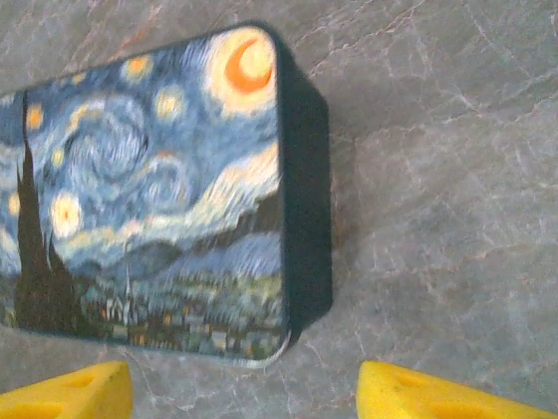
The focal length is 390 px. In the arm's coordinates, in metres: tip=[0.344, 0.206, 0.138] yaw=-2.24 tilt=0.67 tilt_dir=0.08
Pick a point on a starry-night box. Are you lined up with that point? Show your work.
Starry-night box: pixel (160, 179)
Spot straight below the gripper: (356, 304)
Error right in the image ~ -0.063 m
Error up in the image ~ 0.059 m
Image right, in the arm's axes = (cos(yaw), sin(yaw)) = (cos(-2.24), sin(-2.24)) = (-0.620, -0.784)
Image up, in the arm's axes = (-sin(yaw), cos(yaw)) = (0.784, -0.620)
Move = error right * image right + error up * image up = -0.063 * (-0.620, -0.784) + 0.059 * (0.784, -0.620) = (0.085, 0.013) m
Goal = tip + move = (0.344, 0.206) + (0.085, 0.013) = (0.429, 0.219) m
Length of the move = sqrt(0.085**2 + 0.013**2) = 0.086 m
Lined up (within 0.02 m)? 0.086 >= 0.02, so no
